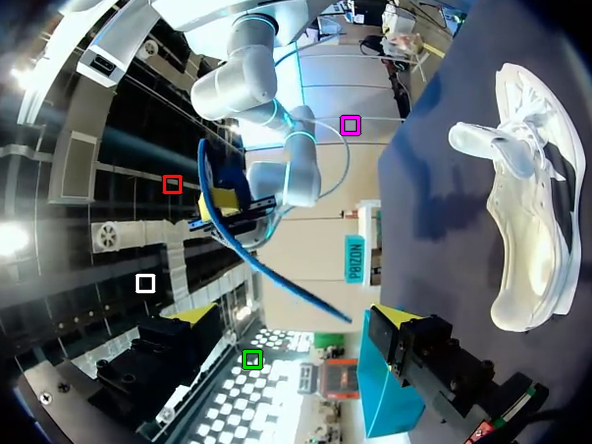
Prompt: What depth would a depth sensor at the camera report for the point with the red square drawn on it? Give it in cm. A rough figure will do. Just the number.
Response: 454

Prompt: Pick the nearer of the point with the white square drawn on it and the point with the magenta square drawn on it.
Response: point with the magenta square drawn on it

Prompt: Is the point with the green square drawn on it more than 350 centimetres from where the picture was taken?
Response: Yes.

